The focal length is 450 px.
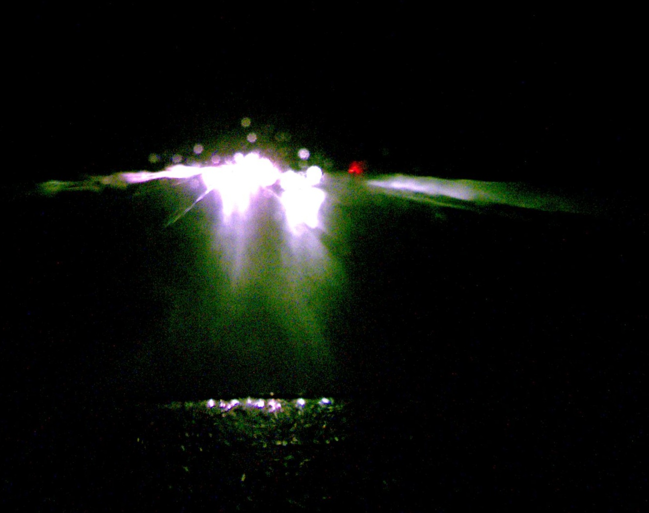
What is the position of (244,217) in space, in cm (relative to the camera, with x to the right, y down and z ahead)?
(-239, -111, 1362)

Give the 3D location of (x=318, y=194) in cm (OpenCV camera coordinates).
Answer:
(-26, -303, 2279)

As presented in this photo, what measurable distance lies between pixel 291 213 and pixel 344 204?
135 inches

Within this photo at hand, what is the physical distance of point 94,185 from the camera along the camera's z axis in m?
25.8

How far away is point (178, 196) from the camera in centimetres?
2318

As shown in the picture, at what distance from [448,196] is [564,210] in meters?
5.30

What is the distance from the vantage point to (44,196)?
18719 millimetres

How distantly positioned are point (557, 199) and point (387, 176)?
1171 centimetres

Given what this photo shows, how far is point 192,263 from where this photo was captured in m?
7.52

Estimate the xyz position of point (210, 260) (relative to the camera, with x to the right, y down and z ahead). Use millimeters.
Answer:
(-1969, 106, 7839)

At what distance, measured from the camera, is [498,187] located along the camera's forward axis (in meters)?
13.5

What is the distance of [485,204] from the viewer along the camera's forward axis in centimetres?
1415

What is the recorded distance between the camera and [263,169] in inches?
2904

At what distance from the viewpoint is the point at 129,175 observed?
3419 cm

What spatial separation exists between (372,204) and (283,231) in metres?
7.42

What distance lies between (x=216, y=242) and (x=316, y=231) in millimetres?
2610

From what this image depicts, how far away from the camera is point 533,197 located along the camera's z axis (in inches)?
475

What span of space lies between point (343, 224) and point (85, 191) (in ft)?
63.8
